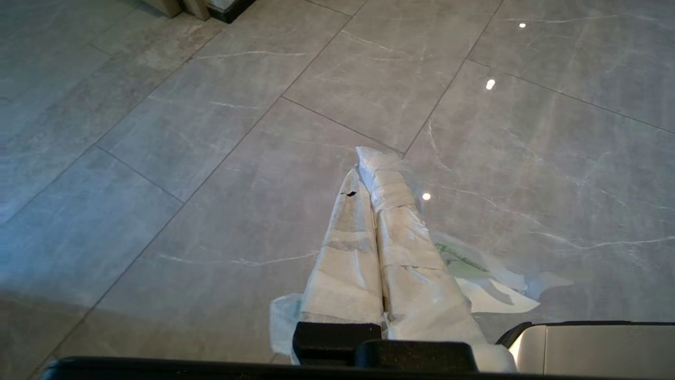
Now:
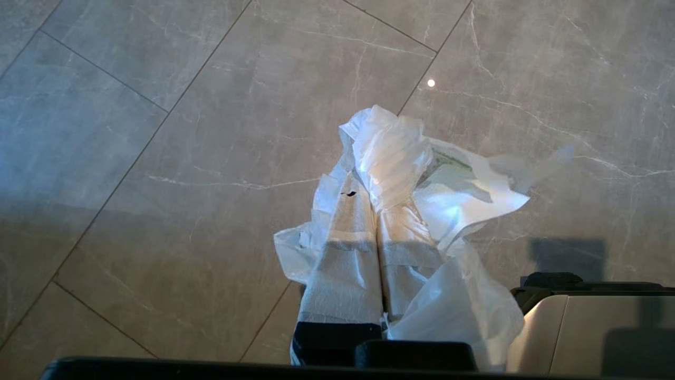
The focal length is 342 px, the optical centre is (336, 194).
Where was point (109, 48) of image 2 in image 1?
[145, 156]
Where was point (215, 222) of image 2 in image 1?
[213, 296]
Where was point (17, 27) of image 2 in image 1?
[78, 144]
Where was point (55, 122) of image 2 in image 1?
[89, 212]
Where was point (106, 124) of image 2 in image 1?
[131, 213]
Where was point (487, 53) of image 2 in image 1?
[444, 154]
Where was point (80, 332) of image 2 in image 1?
out of view
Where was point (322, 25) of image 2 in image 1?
[313, 137]
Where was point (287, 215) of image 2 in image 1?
[277, 288]
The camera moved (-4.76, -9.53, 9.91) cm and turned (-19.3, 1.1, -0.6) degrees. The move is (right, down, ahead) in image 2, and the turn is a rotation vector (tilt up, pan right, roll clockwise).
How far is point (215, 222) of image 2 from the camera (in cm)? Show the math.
In image 1: (213, 296)
Lens distortion: small
With the camera's turn undone = (213, 296) rotated by (19.3, -1.1, 0.6) degrees = (210, 177)
Disparity in y = 177 − 222 = -45 px
Pixels from centre = 177 − 194 = -17 px
Depth = (focal length × move down − pixels from centre × move ahead) / disparity = (342 × (-9.53) − (-17) × 9.91) / (-45) = (-3259.26 − (-168.47)) / (-45) = -3090.79 / (-45) = 68.7 cm
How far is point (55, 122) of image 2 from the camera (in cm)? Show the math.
In image 1: (89, 212)
Lens distortion: small
With the camera's turn undone = (89, 212) rotated by (19.3, -1.1, 0.6) degrees = (69, 91)
Disparity in y = 91 − 122 = -31 px
Pixels from centre = 91 − 194 = -103 px
Depth = (focal length × move down − pixels from centre × move ahead) / disparity = (342 × (-9.53) − (-103) × 9.91) / (-31) = (-3259.26 − (-1020.73)) / (-31) = -2238.53 / (-31) = 72.2 cm
